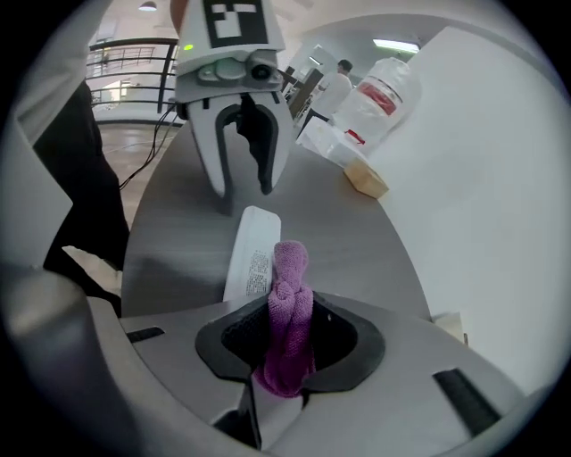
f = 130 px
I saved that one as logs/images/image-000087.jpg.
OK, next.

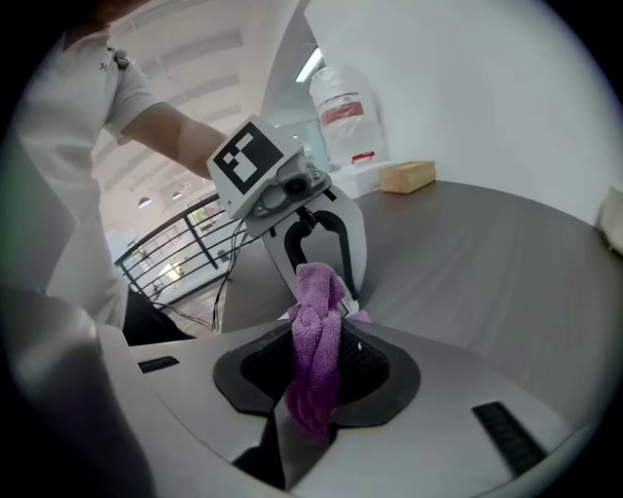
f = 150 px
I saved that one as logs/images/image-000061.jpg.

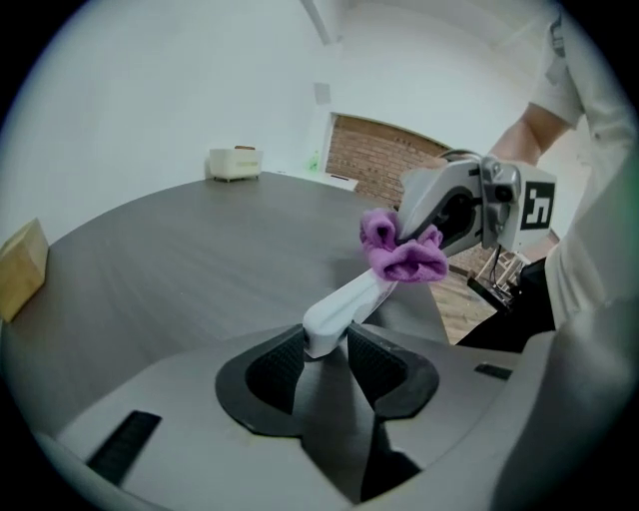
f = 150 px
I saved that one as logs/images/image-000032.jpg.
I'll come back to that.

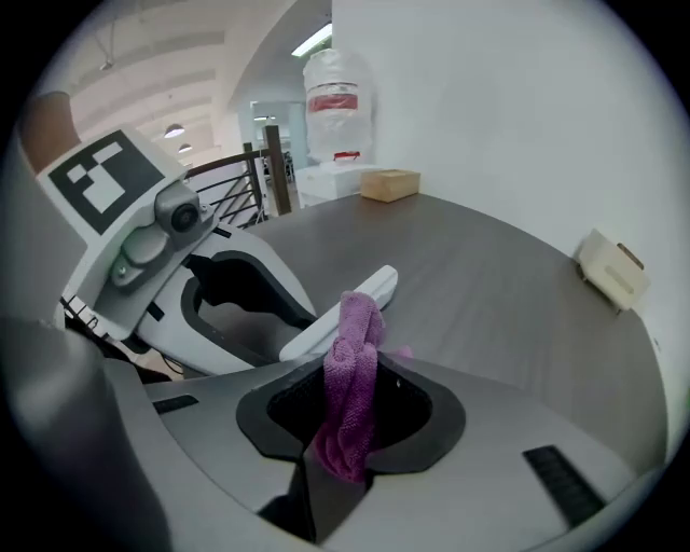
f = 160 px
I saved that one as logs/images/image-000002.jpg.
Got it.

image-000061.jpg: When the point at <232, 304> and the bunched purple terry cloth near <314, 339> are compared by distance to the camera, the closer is the bunched purple terry cloth near <314, 339>.
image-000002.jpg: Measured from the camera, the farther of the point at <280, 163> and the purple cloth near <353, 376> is the point at <280, 163>.
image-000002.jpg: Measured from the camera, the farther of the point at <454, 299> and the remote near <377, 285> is the point at <454, 299>.
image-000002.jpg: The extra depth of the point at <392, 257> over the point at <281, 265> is 5 in.
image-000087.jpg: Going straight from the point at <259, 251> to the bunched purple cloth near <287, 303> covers 3 in.
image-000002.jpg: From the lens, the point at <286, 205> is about 76 in away.
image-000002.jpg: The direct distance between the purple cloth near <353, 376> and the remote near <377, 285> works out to 3 in.
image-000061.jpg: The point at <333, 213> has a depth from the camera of 5 in.
